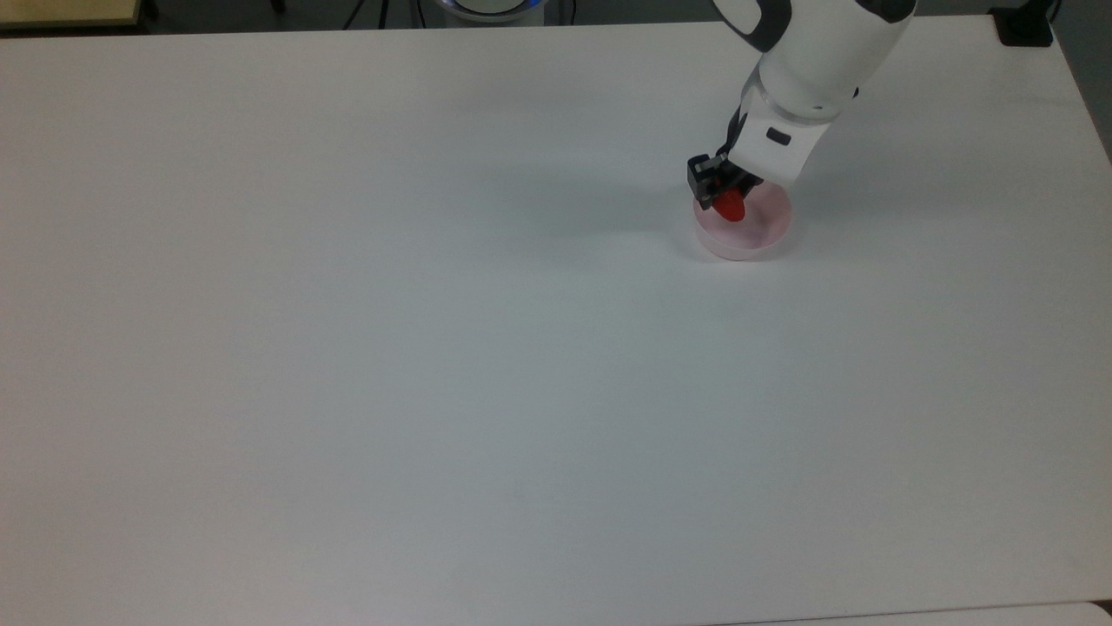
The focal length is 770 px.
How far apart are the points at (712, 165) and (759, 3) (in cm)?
20.4
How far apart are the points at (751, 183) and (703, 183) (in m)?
0.094
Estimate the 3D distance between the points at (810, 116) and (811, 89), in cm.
3.5
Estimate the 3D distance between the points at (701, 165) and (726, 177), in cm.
5.2
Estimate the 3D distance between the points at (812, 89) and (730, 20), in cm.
9.1
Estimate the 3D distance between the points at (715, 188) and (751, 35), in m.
0.219
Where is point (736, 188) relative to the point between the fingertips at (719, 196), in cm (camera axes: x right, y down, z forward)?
1.9, -1.0, 0.0
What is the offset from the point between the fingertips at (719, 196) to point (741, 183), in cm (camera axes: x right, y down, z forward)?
2.2, -1.3, -1.3
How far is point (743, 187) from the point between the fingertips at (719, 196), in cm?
2.9
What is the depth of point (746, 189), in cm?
88.7
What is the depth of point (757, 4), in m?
0.623
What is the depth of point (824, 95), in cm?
65.4
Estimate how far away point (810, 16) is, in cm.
60.0
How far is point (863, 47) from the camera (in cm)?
59.4
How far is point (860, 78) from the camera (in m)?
0.634
